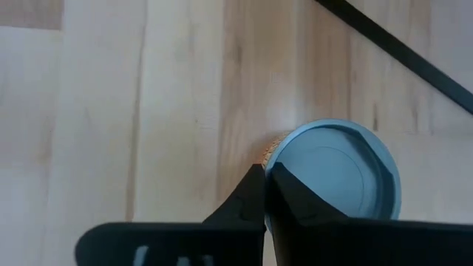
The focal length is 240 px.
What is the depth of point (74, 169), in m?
0.131
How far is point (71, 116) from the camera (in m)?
0.132
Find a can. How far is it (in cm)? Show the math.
Location: (333, 174)
Opposite edges: (287, 136), (400, 194)
Span in pixels = √((400 − 287)² + (194 − 136)²) = 127 px
Real span ≈ 6.2 cm
Distance from the camera = focal length × real span / span in pixels = 240 × 6.2 / 127 = 11.7 cm
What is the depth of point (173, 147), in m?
0.134
